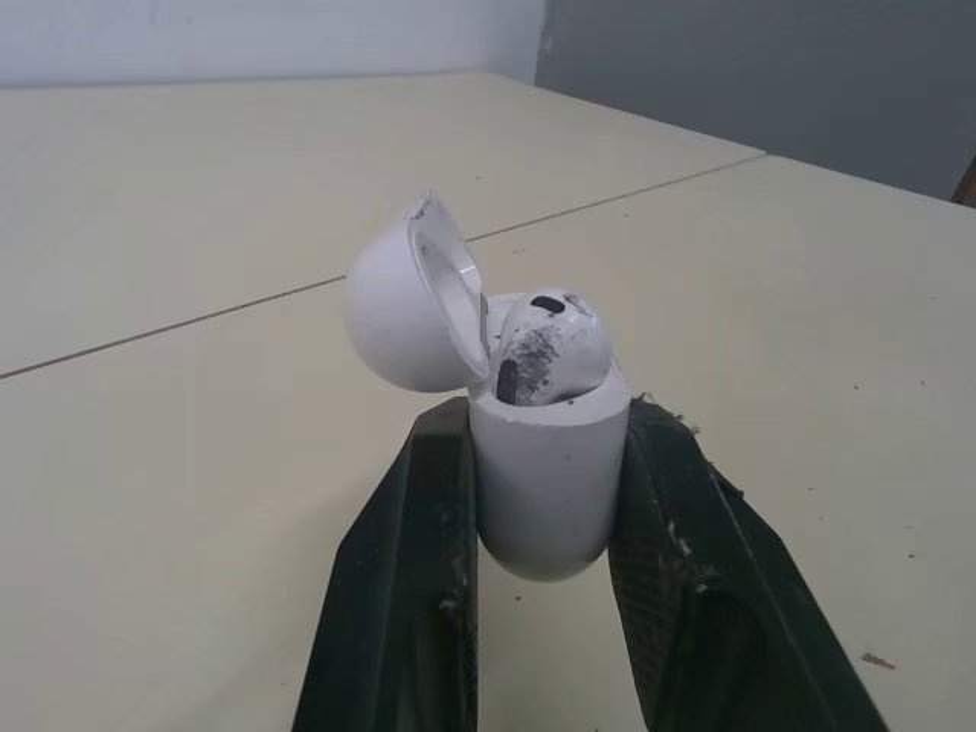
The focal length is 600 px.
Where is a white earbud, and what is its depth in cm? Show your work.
Pixel: (554, 346)
Edge pixels: (554, 288), (554, 403)
Size in the image = 403 - 288 = 115 px
True size ≈ 1.4 cm
Distance = focal length · true size / size in the image = 600 · 1.4 / 115 = 7.3 cm
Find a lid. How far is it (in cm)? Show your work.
Pixel: (415, 301)
Edge pixels: (388, 232), (445, 391)
Size in the image = √((445 - 388)² + (391 - 232)²) = 169 px
True size ≈ 2.0 cm
Distance = focal length · true size / size in the image = 600 · 2.0 / 169 = 7.1 cm
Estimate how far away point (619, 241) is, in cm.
33.9
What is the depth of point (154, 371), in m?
0.199
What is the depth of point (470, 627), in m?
0.061
